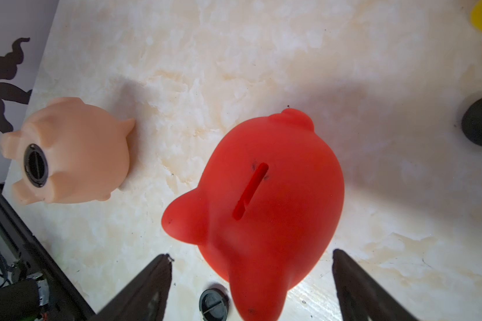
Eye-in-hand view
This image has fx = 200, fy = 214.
- what's the in-plane offset to the red piggy bank located at (268, 202) from the tool tip's line
Report lengths in m.
- Pointing the fingers straight at the red piggy bank located at (268, 202) calls for a shift of 0.008m to the right and 0.023m up.
- What's the along-axis gap between the gripper tips and the red piggy bank located at (268, 202)? Report lengths in m.
- Along where the gripper points, the separation between its tips and the red piggy bank located at (268, 202) is 0.015m.
